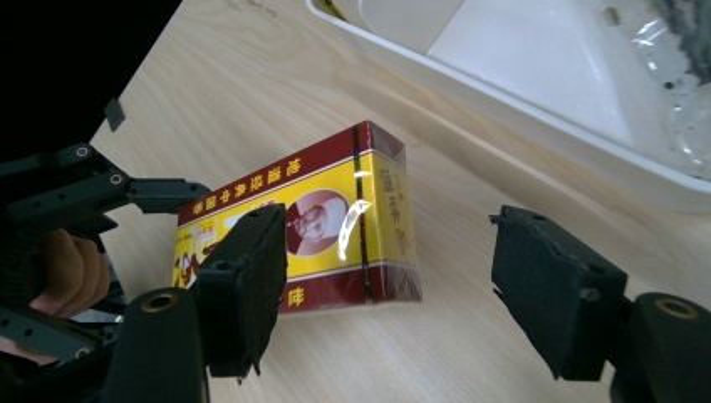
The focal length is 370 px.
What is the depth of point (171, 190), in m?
0.186
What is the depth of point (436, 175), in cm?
19.7
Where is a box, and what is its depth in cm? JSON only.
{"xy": [336, 182], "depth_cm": 12.0}
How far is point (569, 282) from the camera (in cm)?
7.0
